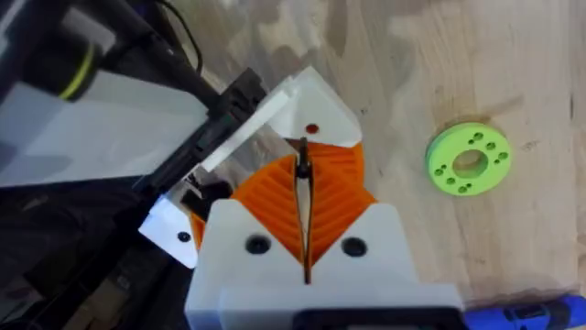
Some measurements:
Operator: Find the distance between the holed white block at (317, 105) and the camera.
(a) 202 millimeters
(b) 355 millimeters
Robot: (a) 202 millimeters
Operator: How far away from the viewer does the pin at (300, 160) sit?
(a) 185 millimeters
(b) 103 millimeters
Robot: (a) 185 millimeters
Operator: camera to the spot at (511, 155) distance pls
(a) 755 millimeters
(b) 200 millimeters
(c) 388 millimeters
(d) 103 millimeters
Robot: (c) 388 millimeters
Operator: The holder at (441, 153) is how far from the camera?
(a) 267 millimeters
(b) 376 millimeters
Robot: (b) 376 millimeters
